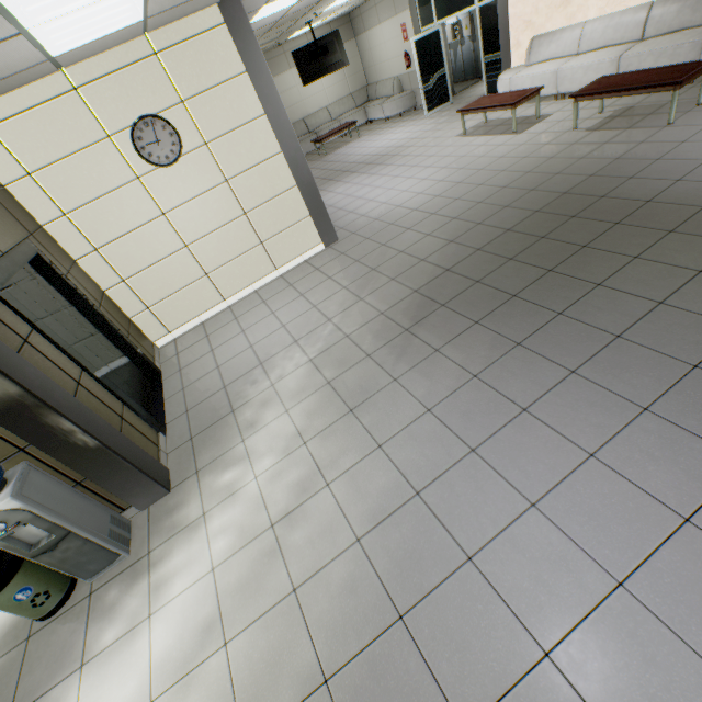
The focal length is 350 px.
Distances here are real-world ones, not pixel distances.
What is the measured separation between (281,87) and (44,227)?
38.3 ft

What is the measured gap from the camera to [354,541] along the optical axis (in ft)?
7.66

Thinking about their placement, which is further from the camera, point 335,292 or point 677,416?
point 335,292

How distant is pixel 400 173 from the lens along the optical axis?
25.5 feet

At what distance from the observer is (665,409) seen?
7.35ft

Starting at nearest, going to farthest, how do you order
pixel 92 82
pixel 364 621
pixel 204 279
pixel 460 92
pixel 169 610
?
pixel 364 621 → pixel 169 610 → pixel 92 82 → pixel 204 279 → pixel 460 92

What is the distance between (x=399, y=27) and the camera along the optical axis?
36.6 ft

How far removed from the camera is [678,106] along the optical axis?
17.4ft

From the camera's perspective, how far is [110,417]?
10.3ft

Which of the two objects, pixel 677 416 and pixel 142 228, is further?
pixel 142 228

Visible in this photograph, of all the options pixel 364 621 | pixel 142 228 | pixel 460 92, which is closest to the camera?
pixel 364 621

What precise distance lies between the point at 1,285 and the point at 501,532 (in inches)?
160

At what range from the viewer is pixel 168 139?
4.52m

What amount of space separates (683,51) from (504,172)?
326 centimetres

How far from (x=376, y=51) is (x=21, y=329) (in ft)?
48.8

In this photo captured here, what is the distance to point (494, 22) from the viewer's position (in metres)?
8.68

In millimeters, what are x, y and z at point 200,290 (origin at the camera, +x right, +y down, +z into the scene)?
(-2397, -967, 5578)

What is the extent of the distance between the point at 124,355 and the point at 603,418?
5.15m

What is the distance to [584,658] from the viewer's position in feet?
5.22

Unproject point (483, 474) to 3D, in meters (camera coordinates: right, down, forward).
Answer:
(0.89, 0.83, 2.35)

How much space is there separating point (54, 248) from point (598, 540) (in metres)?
5.96

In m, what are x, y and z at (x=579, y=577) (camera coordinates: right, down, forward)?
(1.17, 1.16, 1.80)

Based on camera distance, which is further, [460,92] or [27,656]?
[460,92]
